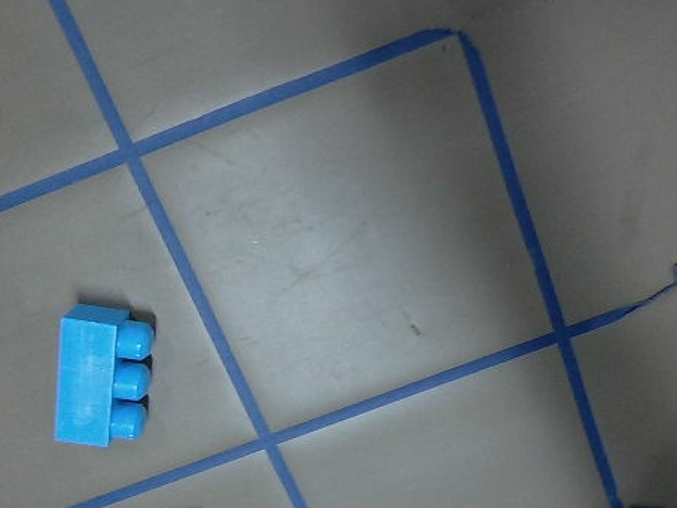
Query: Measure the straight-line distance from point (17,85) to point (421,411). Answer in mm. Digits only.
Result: 348
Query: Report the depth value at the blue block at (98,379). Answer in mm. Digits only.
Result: 451
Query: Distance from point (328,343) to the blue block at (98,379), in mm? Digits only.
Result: 154
